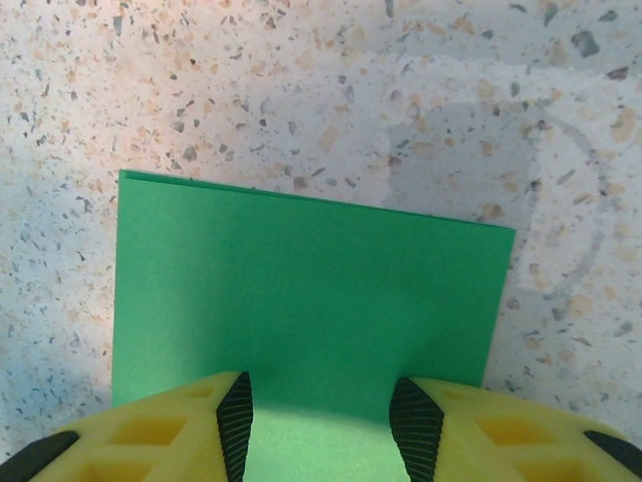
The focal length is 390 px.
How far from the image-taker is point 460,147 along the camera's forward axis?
77mm

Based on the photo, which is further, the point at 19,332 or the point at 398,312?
the point at 19,332

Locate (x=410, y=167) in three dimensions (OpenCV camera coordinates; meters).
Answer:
(0.018, -0.016, 0.081)

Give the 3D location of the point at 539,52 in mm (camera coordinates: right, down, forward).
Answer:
(39, -35, 70)

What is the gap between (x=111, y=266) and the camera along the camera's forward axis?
0.11 m

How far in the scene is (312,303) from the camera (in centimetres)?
9.2

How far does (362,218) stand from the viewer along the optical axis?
8.5 centimetres

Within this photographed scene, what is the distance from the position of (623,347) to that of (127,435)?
0.09m

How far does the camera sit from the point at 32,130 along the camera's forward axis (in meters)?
0.11

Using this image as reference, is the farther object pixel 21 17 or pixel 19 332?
pixel 19 332

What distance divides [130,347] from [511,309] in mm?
99

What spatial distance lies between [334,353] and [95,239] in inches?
2.90

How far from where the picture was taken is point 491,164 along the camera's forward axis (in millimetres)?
76

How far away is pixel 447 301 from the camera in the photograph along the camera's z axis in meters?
0.08

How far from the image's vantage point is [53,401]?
0.13 meters

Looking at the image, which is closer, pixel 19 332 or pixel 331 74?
pixel 331 74

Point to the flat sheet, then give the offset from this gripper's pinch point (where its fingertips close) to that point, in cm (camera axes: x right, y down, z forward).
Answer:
(301,280), offset (-0.6, -2.6, -0.2)
